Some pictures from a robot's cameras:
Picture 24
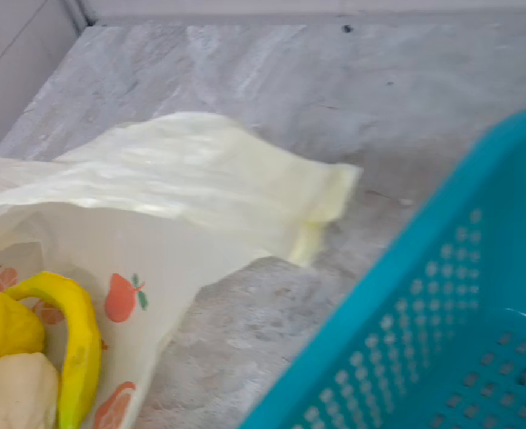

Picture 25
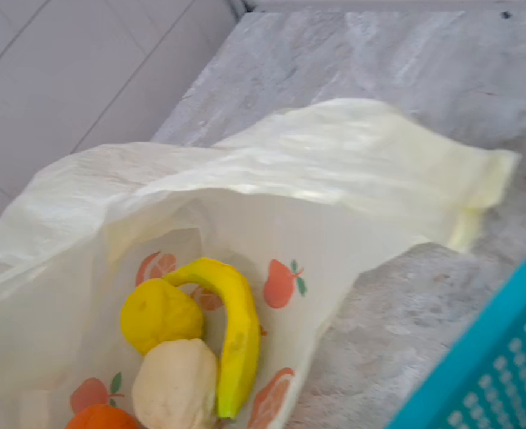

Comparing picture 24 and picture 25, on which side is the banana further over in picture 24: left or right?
Left

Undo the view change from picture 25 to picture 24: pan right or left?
Left

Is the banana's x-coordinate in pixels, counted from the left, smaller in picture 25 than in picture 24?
No

